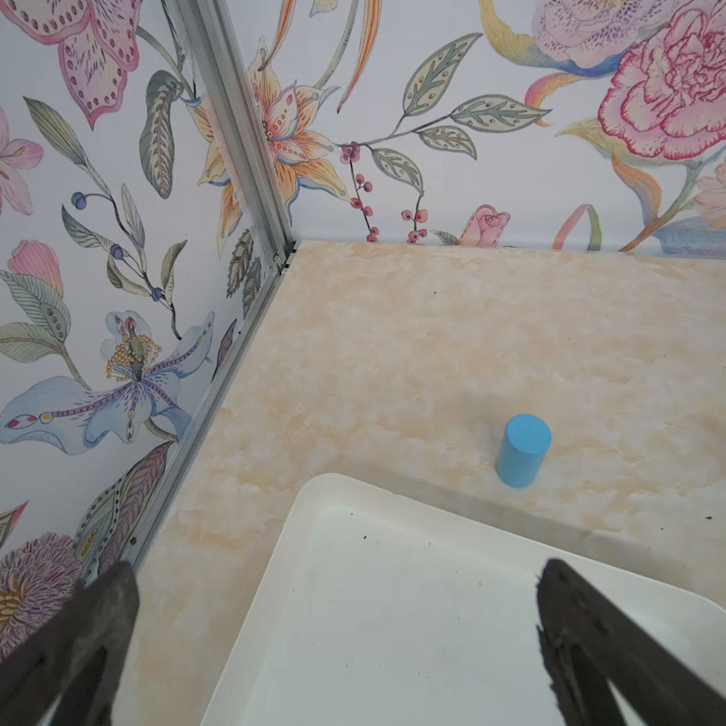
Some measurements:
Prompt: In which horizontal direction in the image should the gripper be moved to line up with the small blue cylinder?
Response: right

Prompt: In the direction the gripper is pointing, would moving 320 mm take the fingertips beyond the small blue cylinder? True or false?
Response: true

